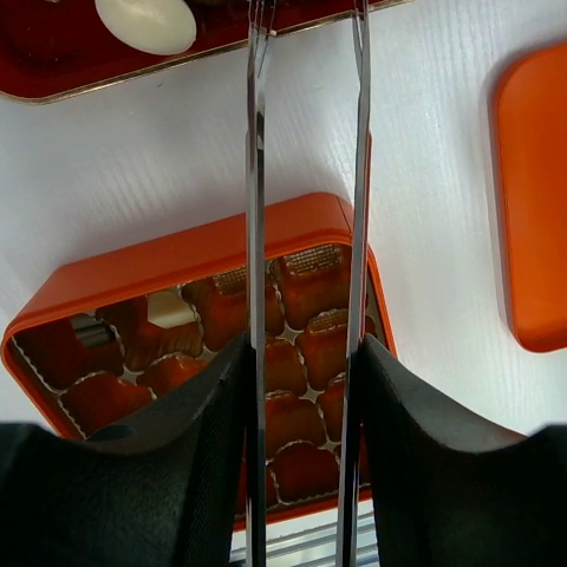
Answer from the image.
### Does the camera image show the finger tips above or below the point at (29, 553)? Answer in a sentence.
In the camera image, the finger tips are above the point at (29, 553).

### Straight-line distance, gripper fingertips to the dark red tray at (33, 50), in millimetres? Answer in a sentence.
The Euclidean distance from the gripper fingertips to the dark red tray at (33, 50) is 182 mm.

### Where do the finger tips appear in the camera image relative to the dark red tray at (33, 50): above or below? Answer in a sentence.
The finger tips appear below the dark red tray at (33, 50) in the camera image.

